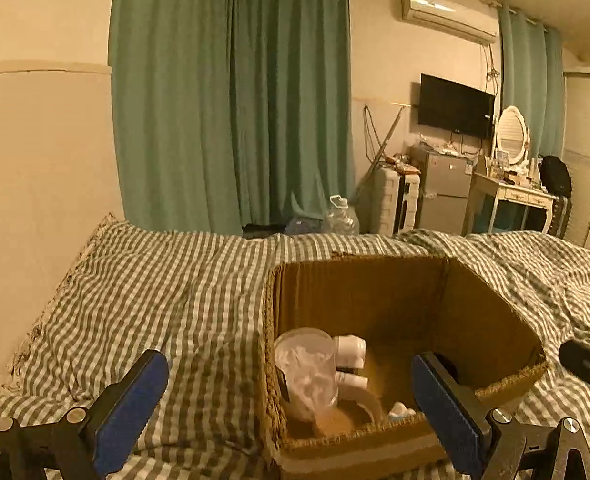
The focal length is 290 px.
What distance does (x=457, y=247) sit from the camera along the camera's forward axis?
664mm

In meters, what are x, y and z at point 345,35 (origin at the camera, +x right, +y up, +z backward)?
(0.407, 1.665, -1.923)

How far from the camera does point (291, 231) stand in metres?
2.045

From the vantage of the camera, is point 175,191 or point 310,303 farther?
point 175,191

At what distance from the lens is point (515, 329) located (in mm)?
247

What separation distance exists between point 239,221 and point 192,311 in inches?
76.72

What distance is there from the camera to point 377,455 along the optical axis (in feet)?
0.557

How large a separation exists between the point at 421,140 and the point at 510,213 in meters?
1.089

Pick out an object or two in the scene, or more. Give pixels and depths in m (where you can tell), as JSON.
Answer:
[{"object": "wall", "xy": [13, 181]}, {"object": "open cardboard box", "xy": [494, 315], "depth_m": 0.287}, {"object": "tape roll", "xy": [349, 413], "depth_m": 0.309}, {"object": "mirror", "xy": [512, 132]}, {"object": "water jug", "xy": [339, 216]}, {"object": "checked bedspread", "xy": [185, 305], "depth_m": 0.485}]

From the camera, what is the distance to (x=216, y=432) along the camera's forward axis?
259 mm

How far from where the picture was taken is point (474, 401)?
6.6 cm

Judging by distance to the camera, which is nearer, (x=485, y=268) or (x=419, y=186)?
(x=485, y=268)

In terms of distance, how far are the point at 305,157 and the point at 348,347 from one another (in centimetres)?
204.9

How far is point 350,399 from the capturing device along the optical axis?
1.066 feet

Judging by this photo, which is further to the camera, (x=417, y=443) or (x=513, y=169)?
(x=513, y=169)

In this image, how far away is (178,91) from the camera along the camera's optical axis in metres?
1.231

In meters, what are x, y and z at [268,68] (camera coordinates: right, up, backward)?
(-0.205, 1.403, -2.099)

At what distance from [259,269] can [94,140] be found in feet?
1.897
